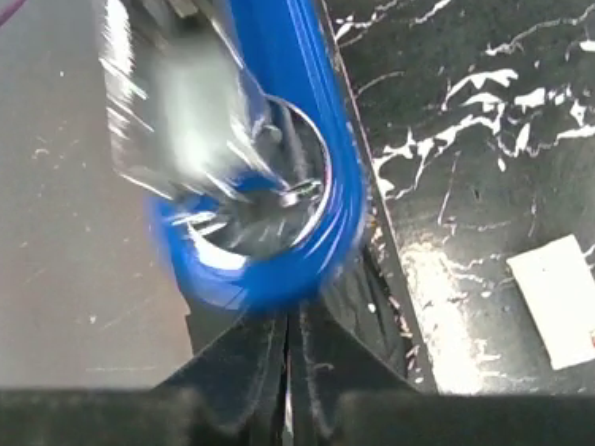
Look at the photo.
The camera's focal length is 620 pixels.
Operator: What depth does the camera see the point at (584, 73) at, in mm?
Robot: ~299 mm
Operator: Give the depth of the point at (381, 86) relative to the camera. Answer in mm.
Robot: ~340 mm
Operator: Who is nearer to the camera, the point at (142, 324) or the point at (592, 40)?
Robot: The point at (592, 40)
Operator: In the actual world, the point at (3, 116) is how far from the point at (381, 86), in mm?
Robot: ~290 mm
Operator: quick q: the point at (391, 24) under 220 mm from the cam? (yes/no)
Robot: No
